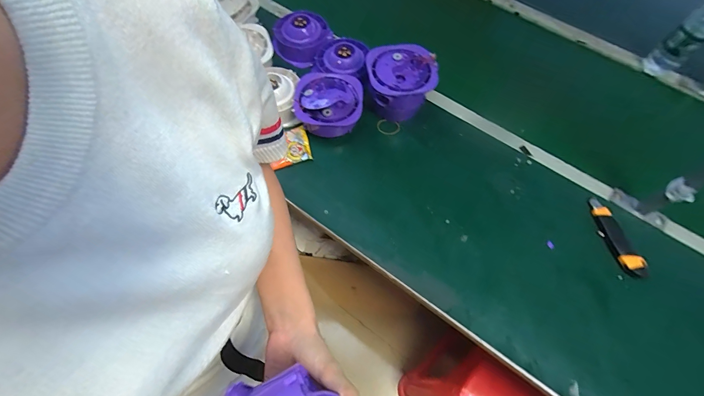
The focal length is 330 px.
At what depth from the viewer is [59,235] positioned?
0.154 metres

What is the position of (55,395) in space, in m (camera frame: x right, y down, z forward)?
(-0.149, 0.099, 0.166)

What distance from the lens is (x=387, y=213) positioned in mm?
652

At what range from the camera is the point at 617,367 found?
54.9 cm

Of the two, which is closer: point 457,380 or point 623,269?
point 623,269

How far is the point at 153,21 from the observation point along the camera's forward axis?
0.544 ft

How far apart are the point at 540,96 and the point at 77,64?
1263mm

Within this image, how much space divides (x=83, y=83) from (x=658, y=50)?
1120mm

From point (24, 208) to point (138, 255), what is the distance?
56mm

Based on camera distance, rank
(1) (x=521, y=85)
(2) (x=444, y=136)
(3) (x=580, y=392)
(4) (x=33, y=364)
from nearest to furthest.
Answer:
(4) (x=33, y=364), (3) (x=580, y=392), (2) (x=444, y=136), (1) (x=521, y=85)

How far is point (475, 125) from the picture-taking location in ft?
2.453

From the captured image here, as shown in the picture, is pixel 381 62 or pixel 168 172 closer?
pixel 168 172

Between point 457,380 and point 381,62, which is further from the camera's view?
point 457,380

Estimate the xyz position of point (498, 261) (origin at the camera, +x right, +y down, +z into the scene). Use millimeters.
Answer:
(274, 119, 619)

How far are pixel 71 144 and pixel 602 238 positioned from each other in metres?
0.783

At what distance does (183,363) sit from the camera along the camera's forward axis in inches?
9.02

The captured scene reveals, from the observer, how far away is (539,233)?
64.0 centimetres

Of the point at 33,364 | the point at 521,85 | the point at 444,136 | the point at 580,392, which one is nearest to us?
the point at 33,364

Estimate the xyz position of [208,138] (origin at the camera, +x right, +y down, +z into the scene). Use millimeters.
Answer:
(-90, -37, 207)

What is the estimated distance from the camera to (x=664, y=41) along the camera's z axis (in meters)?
0.767

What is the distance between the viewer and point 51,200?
148 millimetres

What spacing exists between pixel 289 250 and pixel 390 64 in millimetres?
494

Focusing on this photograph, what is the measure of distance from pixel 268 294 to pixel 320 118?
1.332 ft
